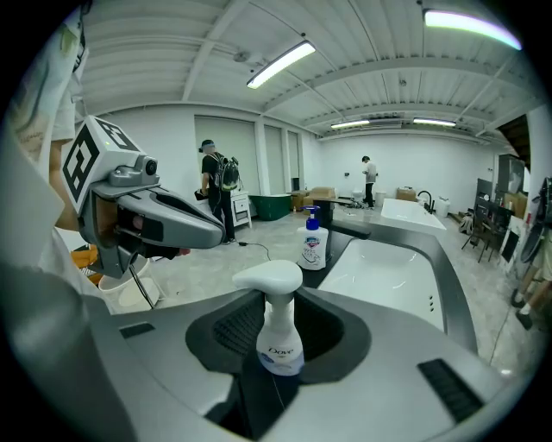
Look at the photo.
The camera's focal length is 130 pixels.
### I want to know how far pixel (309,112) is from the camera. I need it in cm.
Estimated at 309.7 cm.

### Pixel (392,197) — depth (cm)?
Around 360.6 cm.

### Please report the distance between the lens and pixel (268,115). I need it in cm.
I'd say 286.8 cm.

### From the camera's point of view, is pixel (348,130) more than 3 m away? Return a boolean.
True

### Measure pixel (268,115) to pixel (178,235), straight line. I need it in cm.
approx 401.0 cm

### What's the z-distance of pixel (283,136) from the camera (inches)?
145.6 in.

